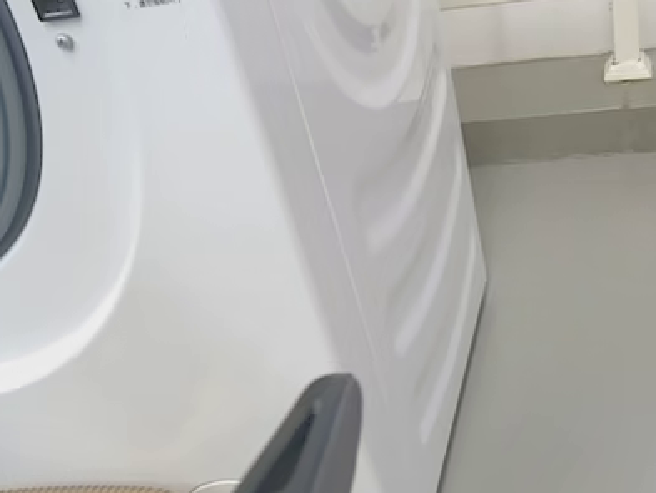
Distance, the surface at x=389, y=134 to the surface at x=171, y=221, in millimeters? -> 203 millimeters
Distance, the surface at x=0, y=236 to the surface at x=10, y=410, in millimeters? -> 136 millimeters
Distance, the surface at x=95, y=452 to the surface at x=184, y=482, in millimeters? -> 65 millimeters
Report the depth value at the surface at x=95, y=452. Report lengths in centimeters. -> 62 centimeters
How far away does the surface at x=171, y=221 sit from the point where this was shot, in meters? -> 0.49 meters
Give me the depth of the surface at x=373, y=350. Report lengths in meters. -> 0.57 meters
